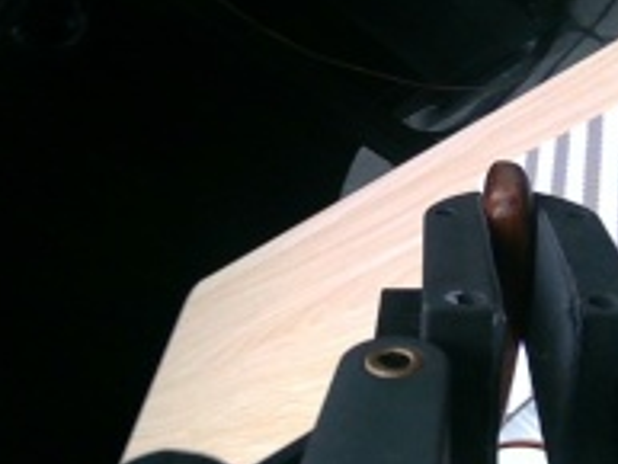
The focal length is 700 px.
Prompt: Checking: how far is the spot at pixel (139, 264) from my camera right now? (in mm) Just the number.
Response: 1468

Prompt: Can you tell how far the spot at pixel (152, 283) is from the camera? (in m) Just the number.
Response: 1.47

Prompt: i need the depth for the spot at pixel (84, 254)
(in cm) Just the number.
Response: 141

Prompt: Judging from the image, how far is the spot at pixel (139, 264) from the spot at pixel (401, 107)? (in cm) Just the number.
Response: 75

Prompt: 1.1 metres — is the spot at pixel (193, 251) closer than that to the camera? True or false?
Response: False

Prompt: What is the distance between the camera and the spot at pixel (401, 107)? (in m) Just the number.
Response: 1.77

